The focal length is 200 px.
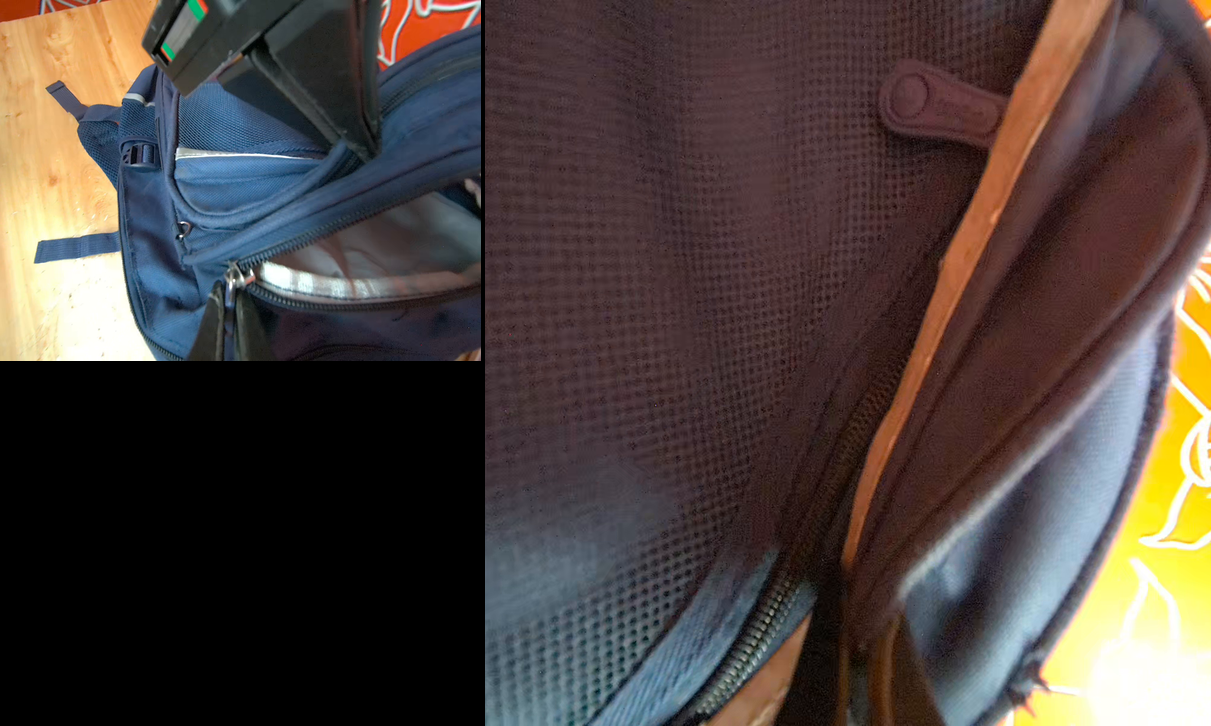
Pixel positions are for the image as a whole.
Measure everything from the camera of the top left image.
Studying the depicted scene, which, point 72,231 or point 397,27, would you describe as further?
point 397,27

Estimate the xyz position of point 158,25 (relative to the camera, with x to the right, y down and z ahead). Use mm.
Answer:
(-27, -48, 63)

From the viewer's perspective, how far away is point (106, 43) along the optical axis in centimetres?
37.3

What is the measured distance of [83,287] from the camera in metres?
0.242

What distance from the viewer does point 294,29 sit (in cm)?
4.6

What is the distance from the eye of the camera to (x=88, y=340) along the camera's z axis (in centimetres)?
22.7

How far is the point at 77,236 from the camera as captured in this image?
0.850 ft

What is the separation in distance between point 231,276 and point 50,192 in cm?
32.6

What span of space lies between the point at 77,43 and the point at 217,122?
1.417 feet

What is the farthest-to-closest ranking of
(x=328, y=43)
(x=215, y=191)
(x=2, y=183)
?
(x=2, y=183), (x=215, y=191), (x=328, y=43)

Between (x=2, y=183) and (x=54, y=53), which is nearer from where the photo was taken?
(x=2, y=183)

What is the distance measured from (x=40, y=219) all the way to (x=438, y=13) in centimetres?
66.5

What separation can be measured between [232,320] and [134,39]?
0.489 metres

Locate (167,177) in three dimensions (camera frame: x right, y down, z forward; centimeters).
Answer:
(-5.0, -0.2, 13.7)

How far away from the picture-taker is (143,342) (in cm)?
23.4

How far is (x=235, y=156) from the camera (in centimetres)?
12.4

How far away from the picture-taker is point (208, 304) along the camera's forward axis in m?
0.077
